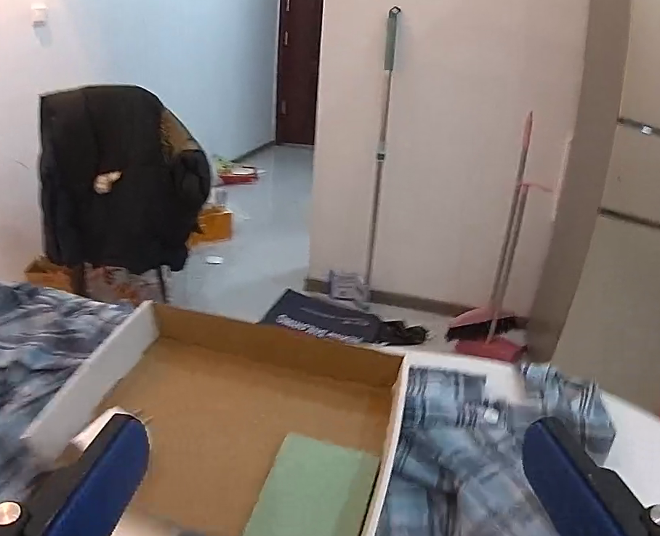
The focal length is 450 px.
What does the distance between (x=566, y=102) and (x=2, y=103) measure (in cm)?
219.1

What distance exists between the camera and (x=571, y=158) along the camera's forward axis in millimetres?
1342

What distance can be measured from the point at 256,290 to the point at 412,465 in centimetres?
167.7

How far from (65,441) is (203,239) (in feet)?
6.85

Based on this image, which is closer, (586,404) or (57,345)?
(586,404)

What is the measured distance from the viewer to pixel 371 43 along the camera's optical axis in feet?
4.74

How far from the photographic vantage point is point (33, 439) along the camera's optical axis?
0.24 m

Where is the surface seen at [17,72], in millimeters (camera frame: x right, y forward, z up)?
(-1336, 1440, 858)

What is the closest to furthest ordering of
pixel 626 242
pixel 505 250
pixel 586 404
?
pixel 586 404
pixel 626 242
pixel 505 250

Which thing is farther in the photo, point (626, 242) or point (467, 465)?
point (626, 242)

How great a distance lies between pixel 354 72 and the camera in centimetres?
150.5

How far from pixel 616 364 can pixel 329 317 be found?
3.499ft

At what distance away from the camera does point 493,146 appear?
4.800 feet

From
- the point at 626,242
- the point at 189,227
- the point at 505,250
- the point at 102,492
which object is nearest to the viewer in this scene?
the point at 102,492

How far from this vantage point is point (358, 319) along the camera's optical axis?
5.677 ft

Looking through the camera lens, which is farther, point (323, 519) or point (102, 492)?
point (323, 519)

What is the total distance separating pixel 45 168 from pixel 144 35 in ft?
4.55

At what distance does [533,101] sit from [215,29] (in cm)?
252.9

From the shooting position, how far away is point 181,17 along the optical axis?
8.226 feet

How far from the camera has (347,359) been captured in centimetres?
35.6

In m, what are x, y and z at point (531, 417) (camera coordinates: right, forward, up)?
(0.166, 0.325, -0.121)

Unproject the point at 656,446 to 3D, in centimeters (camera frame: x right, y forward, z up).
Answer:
(30.3, 30.6, -16.0)

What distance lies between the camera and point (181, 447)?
29.8 centimetres
